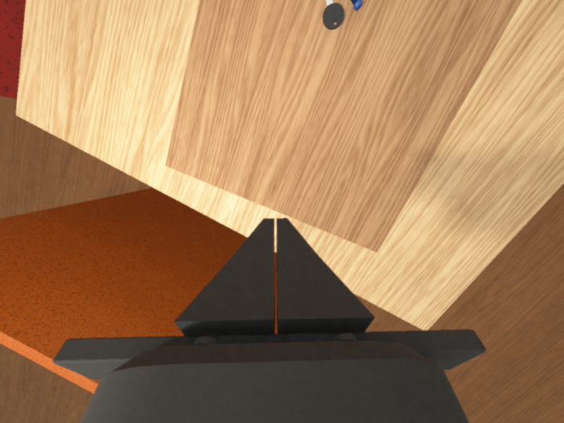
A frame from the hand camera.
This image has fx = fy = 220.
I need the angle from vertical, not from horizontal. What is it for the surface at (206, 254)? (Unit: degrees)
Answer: 0
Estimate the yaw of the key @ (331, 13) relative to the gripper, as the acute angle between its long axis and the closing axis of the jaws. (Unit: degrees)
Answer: 64
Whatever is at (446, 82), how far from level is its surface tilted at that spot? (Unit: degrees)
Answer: 0
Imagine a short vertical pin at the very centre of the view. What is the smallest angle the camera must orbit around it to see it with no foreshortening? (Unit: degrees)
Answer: 73
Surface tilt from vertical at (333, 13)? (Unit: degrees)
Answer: 90
